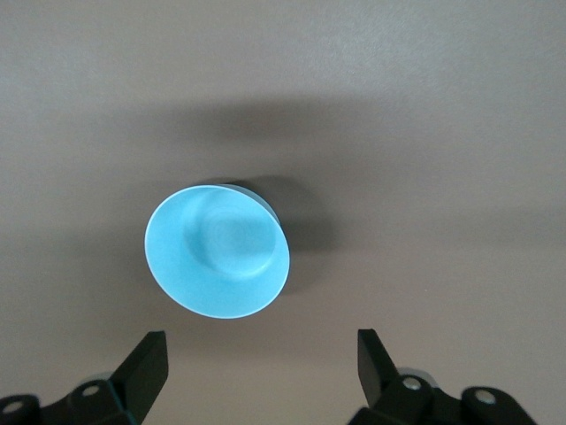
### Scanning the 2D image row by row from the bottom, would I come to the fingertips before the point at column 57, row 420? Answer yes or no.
no

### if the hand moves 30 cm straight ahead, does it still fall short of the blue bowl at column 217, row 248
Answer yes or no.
no

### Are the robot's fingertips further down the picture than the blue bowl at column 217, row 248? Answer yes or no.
yes

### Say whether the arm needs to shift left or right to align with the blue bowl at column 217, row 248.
left

